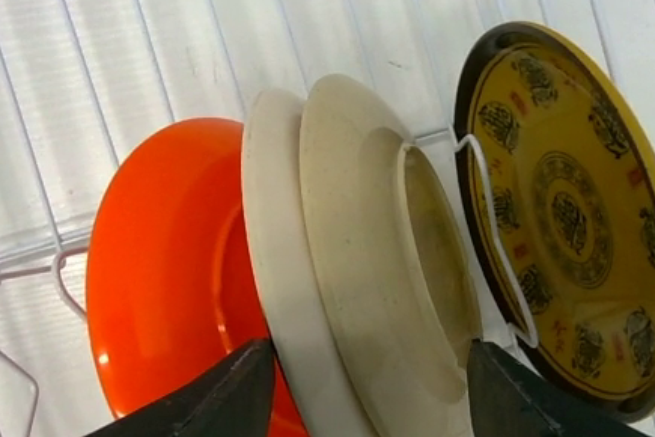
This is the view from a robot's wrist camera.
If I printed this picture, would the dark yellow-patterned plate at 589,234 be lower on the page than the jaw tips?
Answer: No.
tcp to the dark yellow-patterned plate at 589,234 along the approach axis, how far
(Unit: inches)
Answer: ~2.7 in.
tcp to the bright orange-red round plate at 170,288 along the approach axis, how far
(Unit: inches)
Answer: ~0.7 in.
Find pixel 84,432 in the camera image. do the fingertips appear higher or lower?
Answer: Higher.
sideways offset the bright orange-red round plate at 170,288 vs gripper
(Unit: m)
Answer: 0.053 m left.
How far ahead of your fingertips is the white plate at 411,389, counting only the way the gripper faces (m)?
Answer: ~0.006 m.
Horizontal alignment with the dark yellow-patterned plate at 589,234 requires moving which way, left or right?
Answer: Right.
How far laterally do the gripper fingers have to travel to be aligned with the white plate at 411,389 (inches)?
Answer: 0.5 in right.
